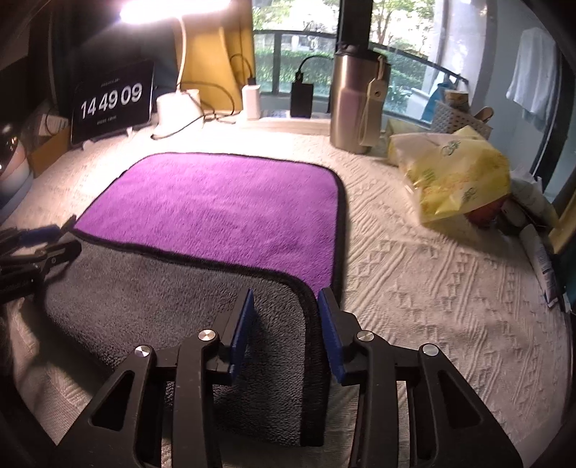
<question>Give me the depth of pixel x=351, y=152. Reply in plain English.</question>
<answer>Pixel x=351, y=152 lies at roughly 31.6 centimetres from the camera.</answer>
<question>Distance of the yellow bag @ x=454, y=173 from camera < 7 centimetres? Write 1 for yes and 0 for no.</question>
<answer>0</answer>
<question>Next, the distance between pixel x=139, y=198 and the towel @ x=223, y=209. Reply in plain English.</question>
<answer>The direct distance between pixel x=139, y=198 and the towel @ x=223, y=209 works out to 10.9 centimetres.</answer>
